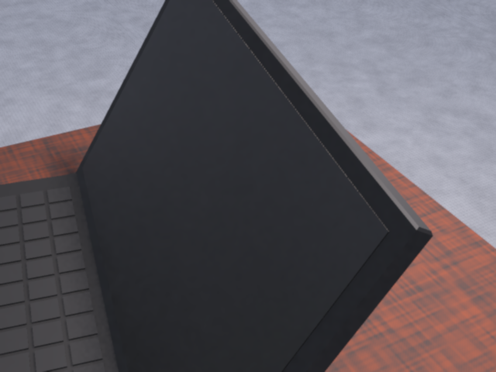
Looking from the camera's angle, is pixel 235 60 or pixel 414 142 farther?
pixel 414 142

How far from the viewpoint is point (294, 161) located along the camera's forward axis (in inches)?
11.37

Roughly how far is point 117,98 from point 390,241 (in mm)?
308

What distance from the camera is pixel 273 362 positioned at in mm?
263

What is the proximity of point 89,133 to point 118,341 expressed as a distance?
257mm

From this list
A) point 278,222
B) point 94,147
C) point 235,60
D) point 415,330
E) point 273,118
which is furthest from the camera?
point 94,147

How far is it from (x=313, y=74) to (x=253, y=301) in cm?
181.7

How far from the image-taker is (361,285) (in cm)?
23.6

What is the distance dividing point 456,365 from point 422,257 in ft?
0.31

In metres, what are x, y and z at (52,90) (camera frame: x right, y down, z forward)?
(-0.550, -0.269, 1.927)

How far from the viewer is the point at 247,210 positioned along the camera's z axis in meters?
0.31

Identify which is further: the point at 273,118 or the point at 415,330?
the point at 415,330

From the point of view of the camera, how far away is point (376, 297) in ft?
0.77

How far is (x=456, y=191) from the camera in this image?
158.2 cm

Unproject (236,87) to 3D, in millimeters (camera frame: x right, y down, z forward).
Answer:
(-6, -50, 348)

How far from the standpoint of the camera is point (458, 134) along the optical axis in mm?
1790

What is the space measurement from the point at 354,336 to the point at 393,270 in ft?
0.63

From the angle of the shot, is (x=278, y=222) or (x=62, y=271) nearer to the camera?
(x=278, y=222)

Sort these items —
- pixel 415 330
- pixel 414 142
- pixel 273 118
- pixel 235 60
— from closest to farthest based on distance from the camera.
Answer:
pixel 273 118 → pixel 235 60 → pixel 415 330 → pixel 414 142

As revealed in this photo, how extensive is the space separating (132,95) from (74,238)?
0.341 feet

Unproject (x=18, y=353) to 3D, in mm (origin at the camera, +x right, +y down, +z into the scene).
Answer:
(-127, 92, 379)

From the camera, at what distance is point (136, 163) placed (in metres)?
0.43

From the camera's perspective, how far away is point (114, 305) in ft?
1.30
